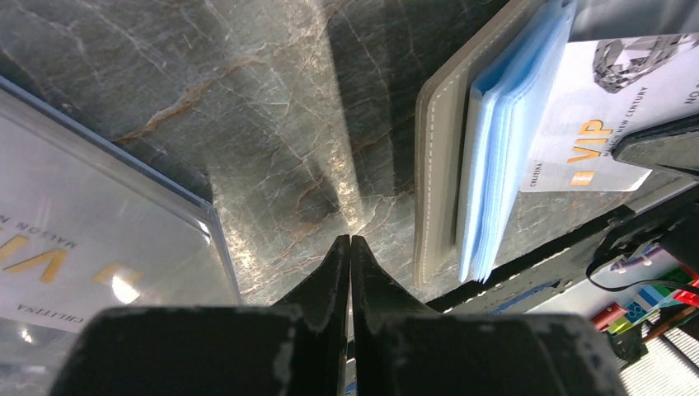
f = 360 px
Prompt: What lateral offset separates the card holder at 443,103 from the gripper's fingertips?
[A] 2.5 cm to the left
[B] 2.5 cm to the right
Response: B

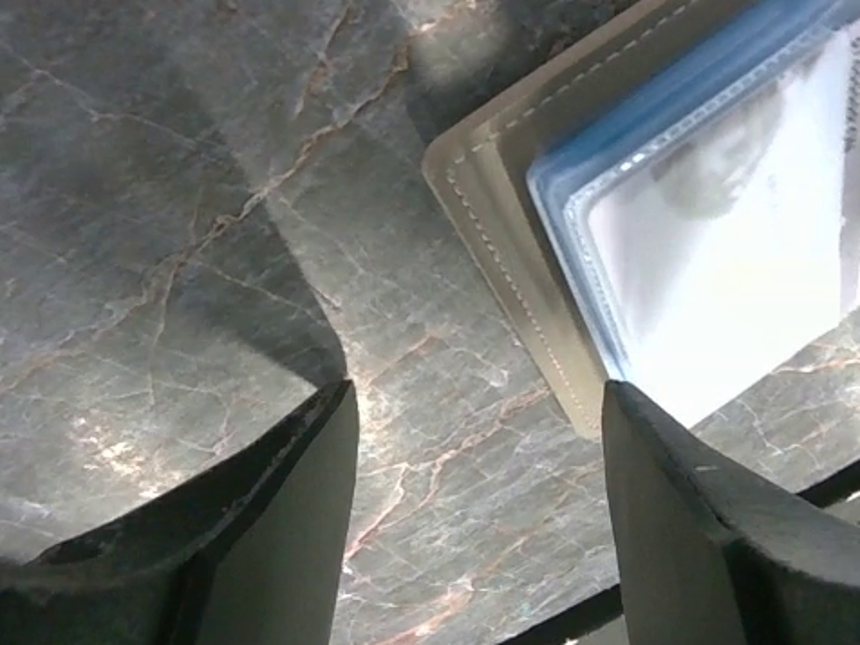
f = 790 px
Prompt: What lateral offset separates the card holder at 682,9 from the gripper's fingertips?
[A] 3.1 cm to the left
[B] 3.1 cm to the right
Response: B

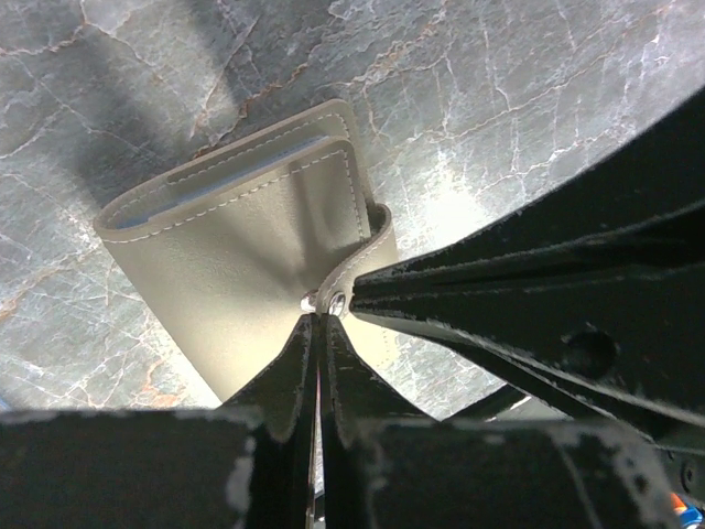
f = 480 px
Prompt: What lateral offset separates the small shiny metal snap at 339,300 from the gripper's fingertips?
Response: 0.7 cm to the right

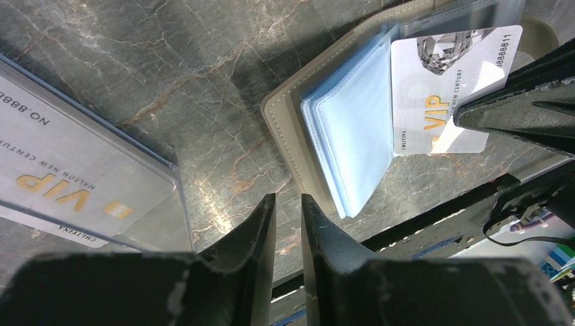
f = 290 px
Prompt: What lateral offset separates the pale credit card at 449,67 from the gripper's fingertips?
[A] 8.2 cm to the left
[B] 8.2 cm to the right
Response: B

